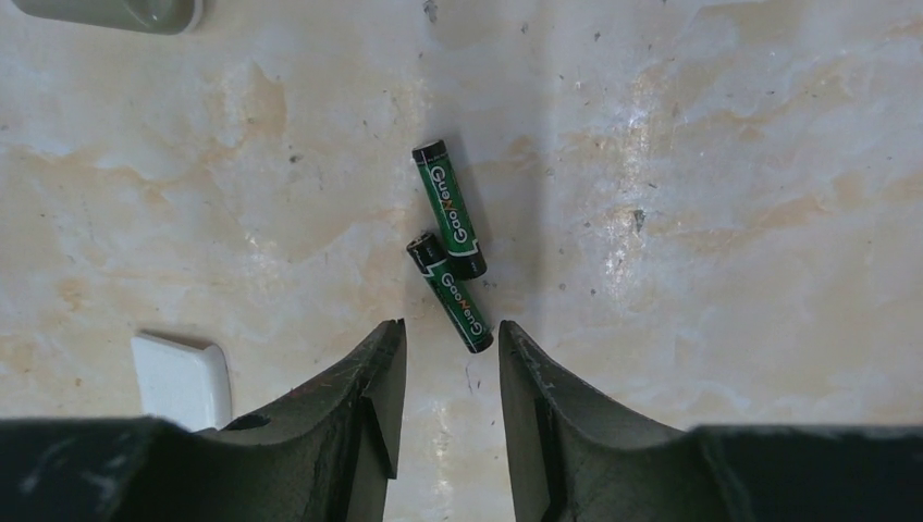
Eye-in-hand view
Q: How far away is the battery @ (425,249) from the hand's fingertips?
A) 4.3 centimeters B) 2.6 centimeters
A: B
